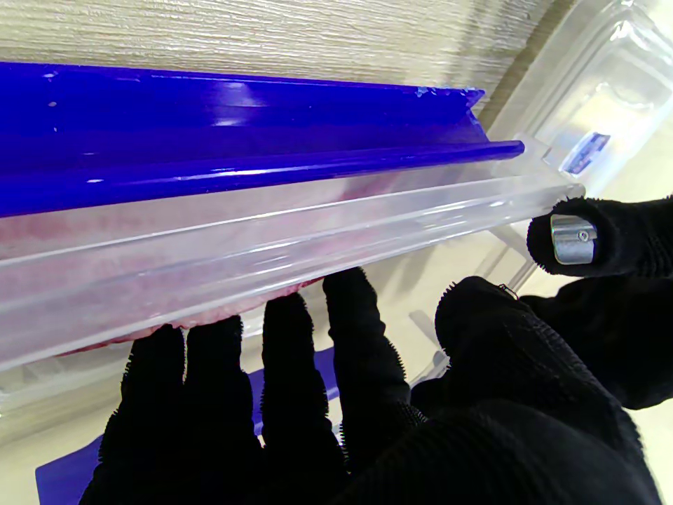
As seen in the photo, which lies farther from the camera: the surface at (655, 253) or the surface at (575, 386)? The surface at (655, 253)
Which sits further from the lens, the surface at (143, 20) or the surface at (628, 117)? The surface at (628, 117)
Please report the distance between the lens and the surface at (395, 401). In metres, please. 0.100 m
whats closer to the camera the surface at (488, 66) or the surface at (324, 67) The surface at (324, 67)
